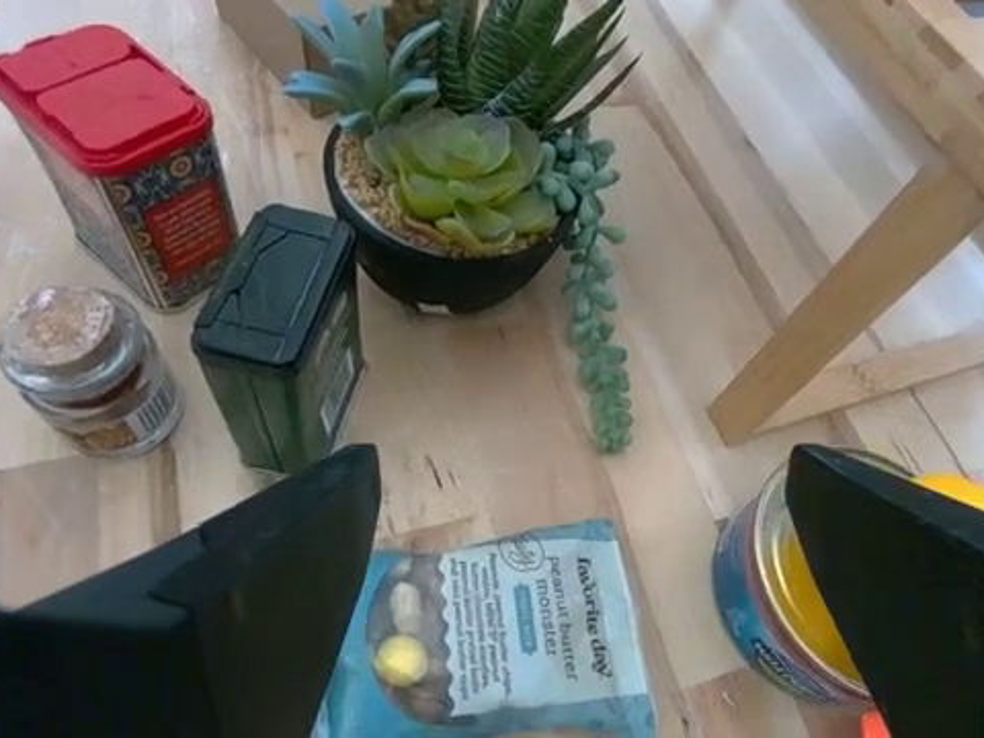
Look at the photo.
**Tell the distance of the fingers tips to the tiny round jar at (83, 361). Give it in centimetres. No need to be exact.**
17 centimetres, roughly.

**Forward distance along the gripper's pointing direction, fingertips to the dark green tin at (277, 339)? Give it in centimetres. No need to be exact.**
The dark green tin at (277, 339): 8 centimetres.

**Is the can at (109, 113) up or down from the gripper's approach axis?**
For pointing at the can at (109, 113), the required vertical shift in the tool frame is up.

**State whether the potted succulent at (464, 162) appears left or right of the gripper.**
left

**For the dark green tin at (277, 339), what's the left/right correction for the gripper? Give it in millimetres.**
For the dark green tin at (277, 339): 81 millimetres left.

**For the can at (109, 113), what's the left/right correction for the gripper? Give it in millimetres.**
Looks like 148 millimetres left.

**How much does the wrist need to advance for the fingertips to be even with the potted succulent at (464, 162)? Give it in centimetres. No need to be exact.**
It's 15 centimetres.

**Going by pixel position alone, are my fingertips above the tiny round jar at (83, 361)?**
No.

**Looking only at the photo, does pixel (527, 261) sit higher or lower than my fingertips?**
Pixel (527, 261) is higher in the photo.

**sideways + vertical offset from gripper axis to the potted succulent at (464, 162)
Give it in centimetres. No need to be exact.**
The in-plane displacement from the gripper axis to the potted succulent at (464, 162) amounts to 3 centimetres left and 4 centimetres up.

